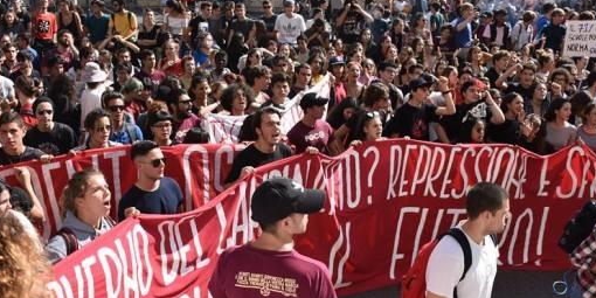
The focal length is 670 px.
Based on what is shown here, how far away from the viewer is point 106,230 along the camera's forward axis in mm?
3974

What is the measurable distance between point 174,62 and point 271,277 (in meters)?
7.42

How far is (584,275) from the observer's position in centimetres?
404

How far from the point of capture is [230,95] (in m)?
7.09

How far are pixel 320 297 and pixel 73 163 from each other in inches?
127

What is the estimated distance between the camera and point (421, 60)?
1206 centimetres

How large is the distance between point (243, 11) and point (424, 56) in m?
3.73

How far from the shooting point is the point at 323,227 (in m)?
5.57

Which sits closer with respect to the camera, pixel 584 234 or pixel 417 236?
pixel 584 234

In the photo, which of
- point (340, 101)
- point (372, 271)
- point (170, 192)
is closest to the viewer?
point (170, 192)

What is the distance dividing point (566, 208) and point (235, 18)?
339 inches

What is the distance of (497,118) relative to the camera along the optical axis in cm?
714

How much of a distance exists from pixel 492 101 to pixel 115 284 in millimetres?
4824

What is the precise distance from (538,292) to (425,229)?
1.16 m

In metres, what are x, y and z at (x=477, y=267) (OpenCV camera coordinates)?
(0.91, 0.60, 3.41)

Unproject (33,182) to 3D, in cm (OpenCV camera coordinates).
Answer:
(-206, 26, 518)

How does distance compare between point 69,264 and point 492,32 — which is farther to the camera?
point 492,32

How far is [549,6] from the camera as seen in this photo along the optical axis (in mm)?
15397

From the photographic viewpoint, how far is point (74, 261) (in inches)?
137

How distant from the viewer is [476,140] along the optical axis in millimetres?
6762

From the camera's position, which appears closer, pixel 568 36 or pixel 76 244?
pixel 76 244

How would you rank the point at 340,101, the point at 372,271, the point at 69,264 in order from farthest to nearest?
the point at 340,101
the point at 372,271
the point at 69,264

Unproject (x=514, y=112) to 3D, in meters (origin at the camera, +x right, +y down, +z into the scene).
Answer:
(2.33, -0.39, 7.29)
